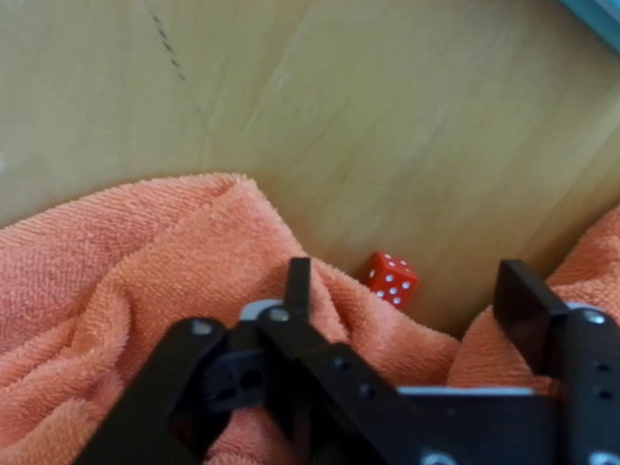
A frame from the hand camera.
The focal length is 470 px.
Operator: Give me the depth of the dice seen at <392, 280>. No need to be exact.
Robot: Looks like 0.18 m.
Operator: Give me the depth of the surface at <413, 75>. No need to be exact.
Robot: Looks like 0.17 m.
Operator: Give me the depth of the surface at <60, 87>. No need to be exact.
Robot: Looks like 0.16 m.
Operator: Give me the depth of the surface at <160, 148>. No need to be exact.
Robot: Looks like 0.17 m.
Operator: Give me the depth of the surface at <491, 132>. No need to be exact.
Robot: Looks like 0.18 m.
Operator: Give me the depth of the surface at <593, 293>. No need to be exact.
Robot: Looks like 0.17 m.
